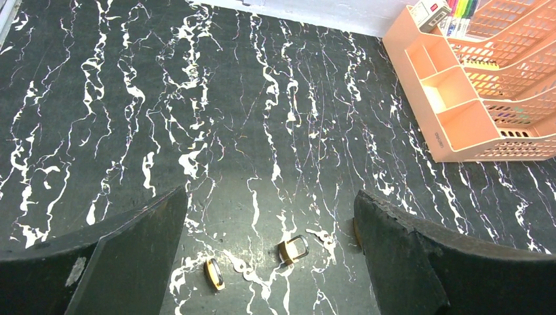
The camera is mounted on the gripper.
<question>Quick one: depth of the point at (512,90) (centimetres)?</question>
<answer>65.5 centimetres</answer>
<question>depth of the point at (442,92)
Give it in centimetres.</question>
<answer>57.6 centimetres</answer>
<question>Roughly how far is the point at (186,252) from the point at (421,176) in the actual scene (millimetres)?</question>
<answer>412 millimetres</answer>
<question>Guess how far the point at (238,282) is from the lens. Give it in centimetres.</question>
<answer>34.2 centimetres</answer>
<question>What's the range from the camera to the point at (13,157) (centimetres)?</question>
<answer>33.4 centimetres</answer>
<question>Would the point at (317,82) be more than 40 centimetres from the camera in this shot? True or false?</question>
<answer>True</answer>
